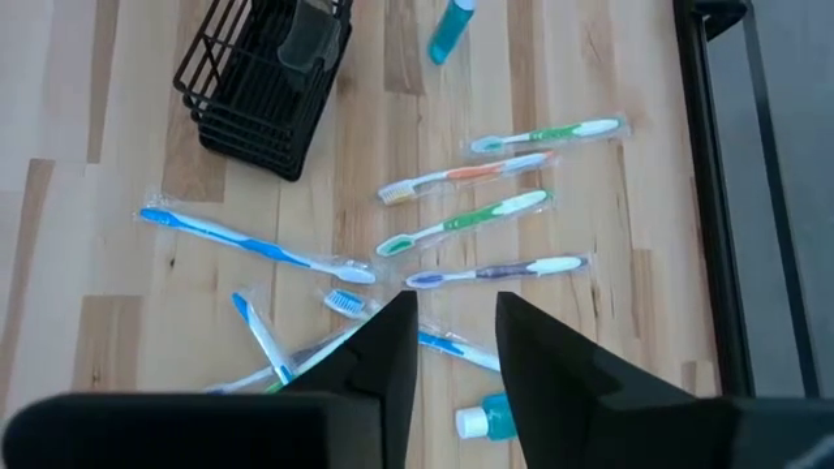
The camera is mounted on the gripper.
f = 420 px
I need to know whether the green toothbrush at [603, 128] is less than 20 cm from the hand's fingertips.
no
